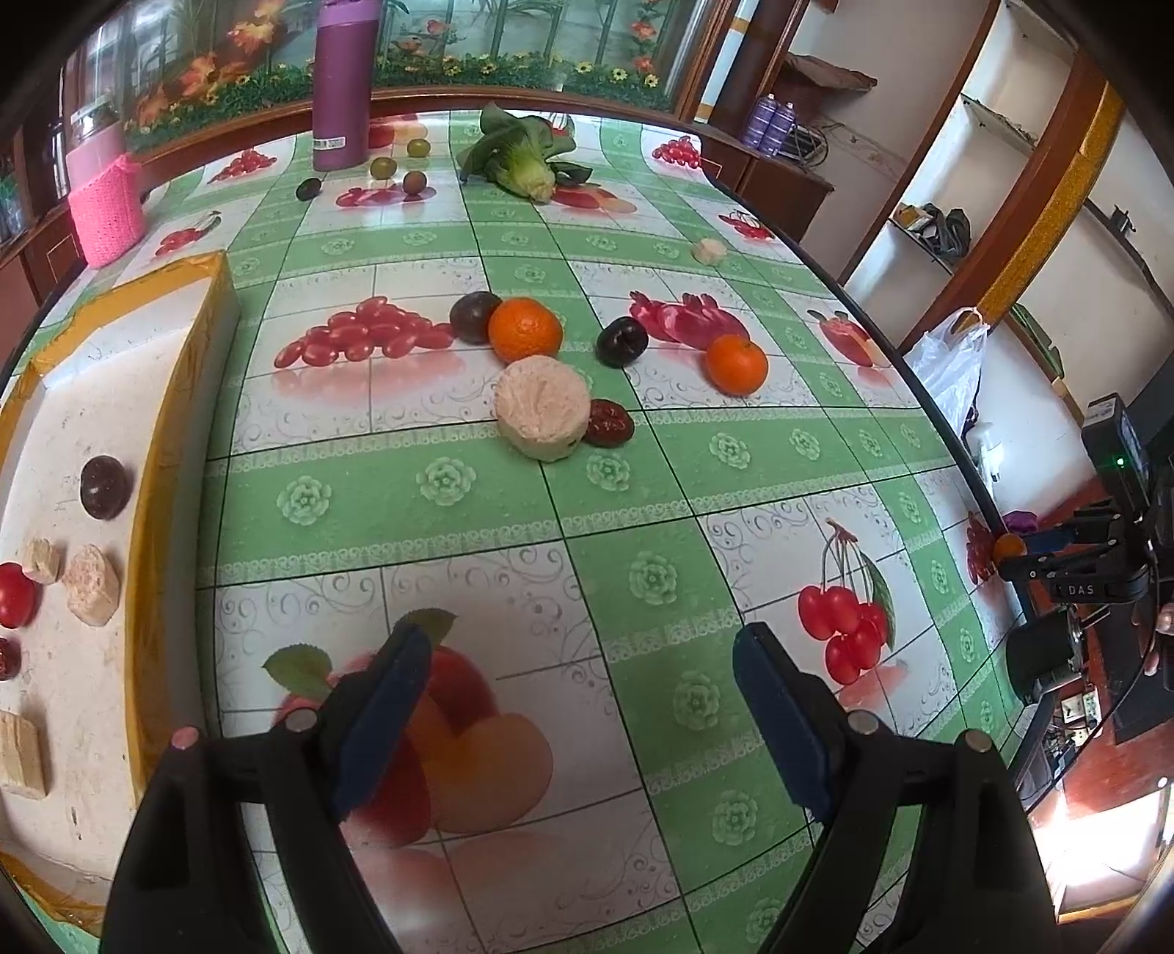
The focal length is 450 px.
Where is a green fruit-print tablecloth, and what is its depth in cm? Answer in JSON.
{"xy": [439, 529], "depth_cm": 15.7}
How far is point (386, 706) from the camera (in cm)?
8.1
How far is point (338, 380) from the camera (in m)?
0.179
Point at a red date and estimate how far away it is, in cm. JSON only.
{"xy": [608, 424], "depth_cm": 18.4}
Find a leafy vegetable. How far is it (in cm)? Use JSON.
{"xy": [521, 158], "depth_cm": 29.6}
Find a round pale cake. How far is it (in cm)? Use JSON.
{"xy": [541, 408], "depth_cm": 15.6}
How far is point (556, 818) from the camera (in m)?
0.115
